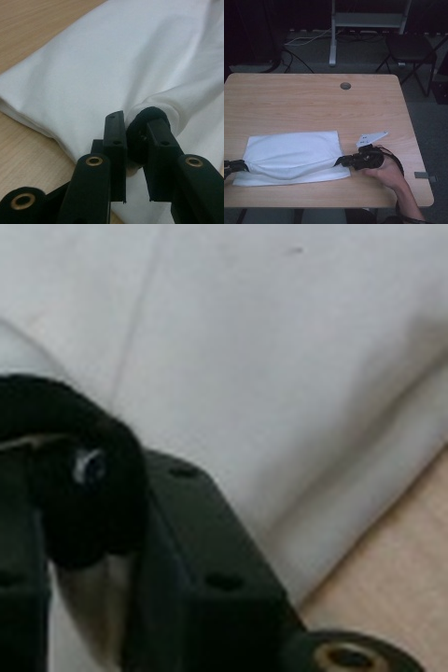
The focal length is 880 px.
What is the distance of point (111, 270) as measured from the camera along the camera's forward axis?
14.5 centimetres

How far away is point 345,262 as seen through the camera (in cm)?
14.8

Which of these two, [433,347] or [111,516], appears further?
[433,347]

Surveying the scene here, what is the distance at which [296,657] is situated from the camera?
0.235 ft

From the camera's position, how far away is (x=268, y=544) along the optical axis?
0.368 feet

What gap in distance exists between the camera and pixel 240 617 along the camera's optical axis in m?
0.07

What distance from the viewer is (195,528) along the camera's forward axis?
0.08m

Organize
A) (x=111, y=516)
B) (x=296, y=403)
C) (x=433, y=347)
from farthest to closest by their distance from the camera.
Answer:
1. (x=433, y=347)
2. (x=296, y=403)
3. (x=111, y=516)

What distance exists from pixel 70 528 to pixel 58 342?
0.156ft

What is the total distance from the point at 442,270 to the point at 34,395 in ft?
0.26

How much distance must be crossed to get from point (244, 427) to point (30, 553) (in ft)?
0.15

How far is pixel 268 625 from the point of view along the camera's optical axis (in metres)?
0.07

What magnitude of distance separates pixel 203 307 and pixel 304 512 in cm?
3.8

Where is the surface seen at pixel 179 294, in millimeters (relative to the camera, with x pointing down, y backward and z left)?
(-24, -140, 7)

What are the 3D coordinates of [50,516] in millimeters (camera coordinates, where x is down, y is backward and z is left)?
(7, -93, 18)

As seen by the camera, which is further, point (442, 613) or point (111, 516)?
point (442, 613)

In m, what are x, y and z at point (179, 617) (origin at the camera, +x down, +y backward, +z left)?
(0.014, -0.074, 0.004)

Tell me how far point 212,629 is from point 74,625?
26 mm

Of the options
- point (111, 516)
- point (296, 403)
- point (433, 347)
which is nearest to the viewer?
point (111, 516)

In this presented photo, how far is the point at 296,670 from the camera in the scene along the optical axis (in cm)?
7.0

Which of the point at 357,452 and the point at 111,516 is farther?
the point at 357,452

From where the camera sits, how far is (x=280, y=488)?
11.3cm

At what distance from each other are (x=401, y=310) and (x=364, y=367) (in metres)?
0.01
